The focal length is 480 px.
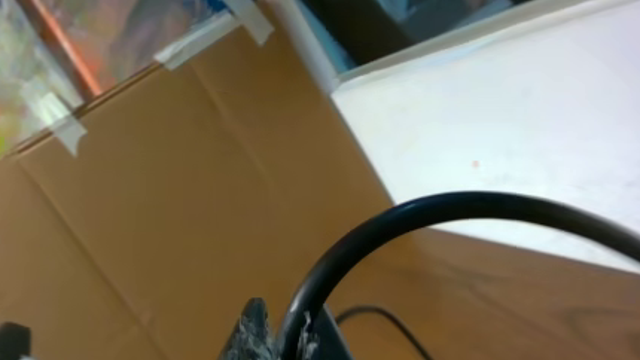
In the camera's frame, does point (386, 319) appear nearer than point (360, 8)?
Yes

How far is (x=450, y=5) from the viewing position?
0.845 meters

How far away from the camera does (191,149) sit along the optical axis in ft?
3.223

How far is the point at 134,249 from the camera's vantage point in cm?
94.7

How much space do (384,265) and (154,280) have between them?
1.562 feet

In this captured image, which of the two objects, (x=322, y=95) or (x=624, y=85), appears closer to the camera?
(x=624, y=85)

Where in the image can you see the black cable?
(474, 203)

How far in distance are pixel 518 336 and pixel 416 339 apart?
15.8 cm

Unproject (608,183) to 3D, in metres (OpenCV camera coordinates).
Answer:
(0.351, 0.004, 0.626)

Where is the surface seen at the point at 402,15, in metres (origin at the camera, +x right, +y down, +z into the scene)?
(0.152, -0.307, 0.907)

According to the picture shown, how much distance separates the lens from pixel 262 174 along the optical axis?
104.1 cm

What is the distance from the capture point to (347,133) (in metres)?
1.113

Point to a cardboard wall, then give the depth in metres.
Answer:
(174,182), 0.972 metres

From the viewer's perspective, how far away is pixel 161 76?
0.957m

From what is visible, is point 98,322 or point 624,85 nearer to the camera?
point 624,85

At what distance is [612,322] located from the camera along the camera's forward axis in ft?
2.042

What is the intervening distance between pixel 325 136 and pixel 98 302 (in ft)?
1.929

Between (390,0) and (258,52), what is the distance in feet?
0.978

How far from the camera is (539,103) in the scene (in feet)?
2.091
